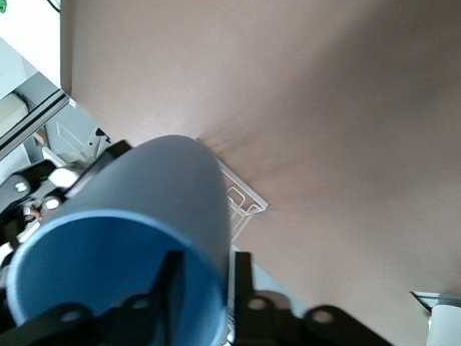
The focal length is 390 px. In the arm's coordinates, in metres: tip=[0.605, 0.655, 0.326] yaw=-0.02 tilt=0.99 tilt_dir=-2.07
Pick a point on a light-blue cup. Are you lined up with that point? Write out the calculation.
Light-blue cup: pixel (157, 202)
Spot straight below the gripper: (209, 275)
Gap right in the picture ~ -0.025 m
Gap up in the picture ~ 0.035 m
Picture right, in the arm's axes = (cos(yaw), sin(yaw)) = (cos(-0.02), sin(-0.02)) = (1.000, -0.020)
Picture up, in the arm's axes = (-sin(yaw), cos(yaw)) = (0.020, 1.000)
Move = gap right * picture right + gap up * picture up = -0.025 * (1.000, -0.020) + 0.035 * (0.020, 1.000) = (-0.024, 0.036) m
New position = tip + move = (0.605, 0.655) + (-0.024, 0.036) = (0.581, 0.691) m
Length of the move = sqrt((-0.024)**2 + 0.036**2) = 0.043 m
Lined up (within 0.02 m)? 0.043 >= 0.02, so no
